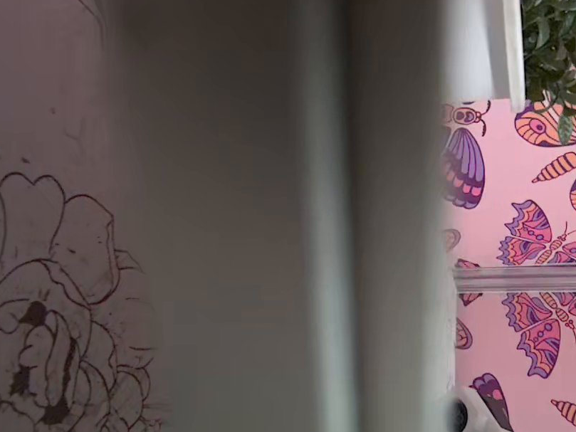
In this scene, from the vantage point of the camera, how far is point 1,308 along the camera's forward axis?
0.143 meters

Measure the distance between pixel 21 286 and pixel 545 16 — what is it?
31.9 centimetres

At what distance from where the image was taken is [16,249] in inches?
5.80

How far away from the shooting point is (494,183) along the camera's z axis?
701mm

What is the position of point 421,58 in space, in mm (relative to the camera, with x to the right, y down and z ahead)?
(14, -15, 48)

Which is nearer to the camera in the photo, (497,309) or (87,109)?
(87,109)

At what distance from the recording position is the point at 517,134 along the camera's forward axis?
623 mm

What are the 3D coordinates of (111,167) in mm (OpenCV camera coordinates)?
(-59, -16, 178)

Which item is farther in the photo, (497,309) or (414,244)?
(497,309)

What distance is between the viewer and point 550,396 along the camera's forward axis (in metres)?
0.710

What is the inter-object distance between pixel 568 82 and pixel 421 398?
1.123 feet

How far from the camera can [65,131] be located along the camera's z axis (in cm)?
16.3

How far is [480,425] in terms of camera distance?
295 mm

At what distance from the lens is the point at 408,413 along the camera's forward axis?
0.064m

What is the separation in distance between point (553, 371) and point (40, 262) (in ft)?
2.598

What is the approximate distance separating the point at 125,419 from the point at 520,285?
80.0 cm

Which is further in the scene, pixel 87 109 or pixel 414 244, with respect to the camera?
pixel 87 109
